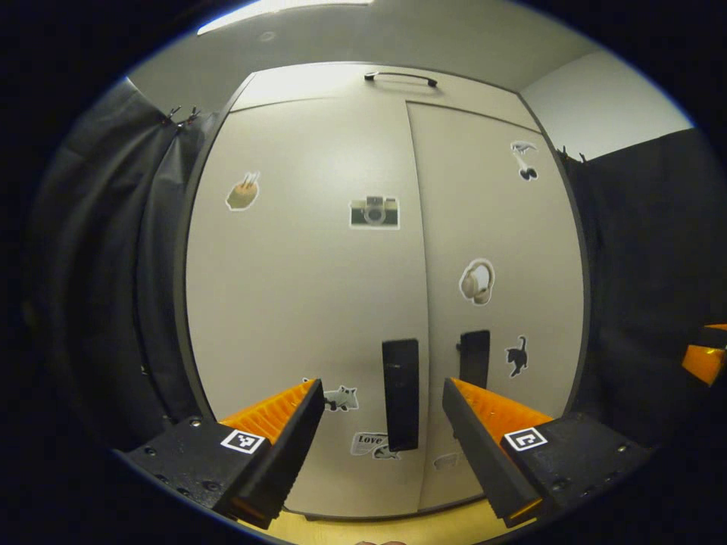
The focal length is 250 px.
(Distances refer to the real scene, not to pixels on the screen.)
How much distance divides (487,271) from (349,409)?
17.8cm

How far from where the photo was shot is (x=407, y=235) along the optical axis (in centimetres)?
19.1

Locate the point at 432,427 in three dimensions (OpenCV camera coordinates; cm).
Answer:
(5.8, 15.5, 16.7)

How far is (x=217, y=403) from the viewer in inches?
6.39

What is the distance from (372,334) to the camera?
0.177 metres

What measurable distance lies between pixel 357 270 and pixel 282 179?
0.116 m

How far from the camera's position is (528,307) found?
192 millimetres

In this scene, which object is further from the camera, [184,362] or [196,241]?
[196,241]

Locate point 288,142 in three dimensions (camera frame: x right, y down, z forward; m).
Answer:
(-0.078, -0.147, 0.202)

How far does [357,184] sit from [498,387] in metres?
0.250

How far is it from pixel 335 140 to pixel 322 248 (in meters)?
0.128

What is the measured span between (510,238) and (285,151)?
0.240 m

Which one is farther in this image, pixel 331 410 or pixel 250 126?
pixel 250 126

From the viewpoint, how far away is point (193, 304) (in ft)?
0.573

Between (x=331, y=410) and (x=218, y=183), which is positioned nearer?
(x=331, y=410)

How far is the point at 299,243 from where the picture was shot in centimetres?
18.5

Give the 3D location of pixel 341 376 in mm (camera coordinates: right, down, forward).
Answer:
(-18, 91, 171)

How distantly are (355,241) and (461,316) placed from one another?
0.368ft

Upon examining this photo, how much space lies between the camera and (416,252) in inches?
7.47

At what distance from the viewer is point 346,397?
168 mm

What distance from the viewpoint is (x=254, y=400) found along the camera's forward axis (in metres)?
0.164
